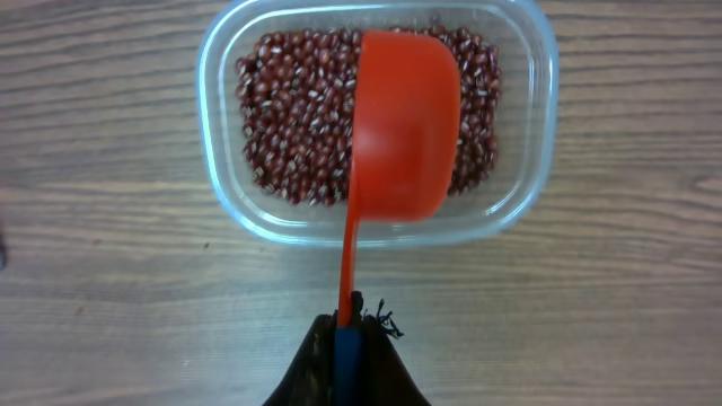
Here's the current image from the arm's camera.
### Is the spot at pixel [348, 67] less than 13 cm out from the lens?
No

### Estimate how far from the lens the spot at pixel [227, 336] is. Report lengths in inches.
10.7 in

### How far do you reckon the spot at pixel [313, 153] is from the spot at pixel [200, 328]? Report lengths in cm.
17.0 cm

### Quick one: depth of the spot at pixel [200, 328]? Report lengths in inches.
10.6 in

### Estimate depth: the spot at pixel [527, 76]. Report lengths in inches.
8.9 in

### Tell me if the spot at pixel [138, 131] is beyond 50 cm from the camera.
No

